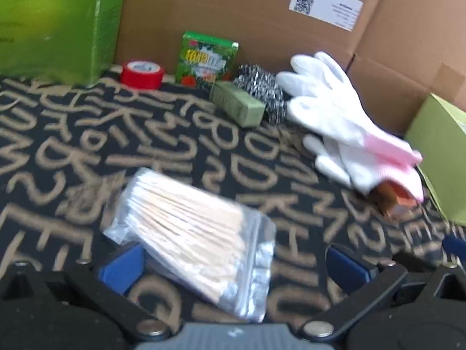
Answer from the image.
Checking the patterned rug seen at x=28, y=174 against the light-green box seen at x=243, y=108, the one with less depth is the patterned rug.
To grasp the light-green box seen at x=243, y=108, the gripper must open about 0.029 m.
